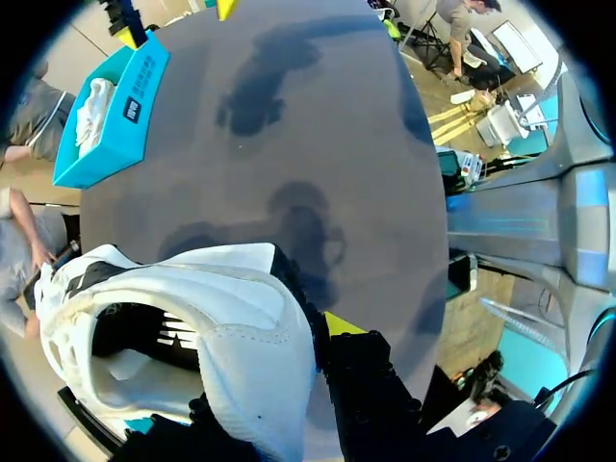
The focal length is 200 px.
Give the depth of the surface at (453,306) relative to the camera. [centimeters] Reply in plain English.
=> Approximately 116.4cm.
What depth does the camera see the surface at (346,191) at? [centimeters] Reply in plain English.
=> I'd estimate 34.5cm.
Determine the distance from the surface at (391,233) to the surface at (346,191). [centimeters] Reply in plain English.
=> Somewhere around 11.3cm.
